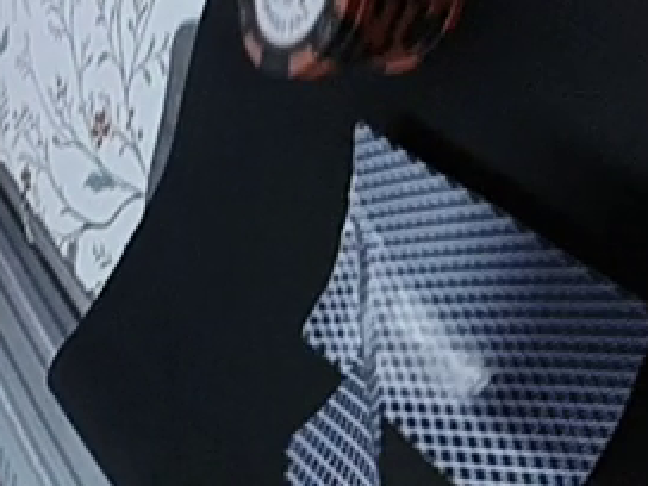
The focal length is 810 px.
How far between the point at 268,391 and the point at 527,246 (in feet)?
0.326

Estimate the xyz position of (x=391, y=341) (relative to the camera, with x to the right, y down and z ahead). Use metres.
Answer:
(0.016, 0.023, 0.186)

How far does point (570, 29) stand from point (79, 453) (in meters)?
0.288

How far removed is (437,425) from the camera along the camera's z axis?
178 millimetres

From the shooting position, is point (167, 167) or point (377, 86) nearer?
point (377, 86)

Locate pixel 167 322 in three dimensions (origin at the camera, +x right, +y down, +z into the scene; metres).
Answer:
(-0.050, 0.026, 0.258)

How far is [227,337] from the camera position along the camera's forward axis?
0.785 ft

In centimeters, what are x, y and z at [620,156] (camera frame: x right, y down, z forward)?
(5.5, -1.6, 14.4)

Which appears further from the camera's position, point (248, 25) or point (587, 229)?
point (248, 25)

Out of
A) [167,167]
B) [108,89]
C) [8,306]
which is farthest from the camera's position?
[8,306]

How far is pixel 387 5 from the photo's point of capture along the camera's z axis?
6.25 inches

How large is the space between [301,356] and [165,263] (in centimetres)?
7.0

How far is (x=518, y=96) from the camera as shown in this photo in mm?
161

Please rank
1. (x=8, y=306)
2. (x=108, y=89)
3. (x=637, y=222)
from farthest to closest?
(x=8, y=306), (x=108, y=89), (x=637, y=222)

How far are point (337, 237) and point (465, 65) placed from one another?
2.23 inches

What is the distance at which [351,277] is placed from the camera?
201mm

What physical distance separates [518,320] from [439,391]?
2.8 centimetres

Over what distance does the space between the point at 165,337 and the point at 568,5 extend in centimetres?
16.5

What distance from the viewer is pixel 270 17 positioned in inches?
6.76

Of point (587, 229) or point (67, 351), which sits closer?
point (587, 229)

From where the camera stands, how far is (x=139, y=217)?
0.960 feet

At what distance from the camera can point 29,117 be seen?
38.3cm

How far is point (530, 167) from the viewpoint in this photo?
0.160 m
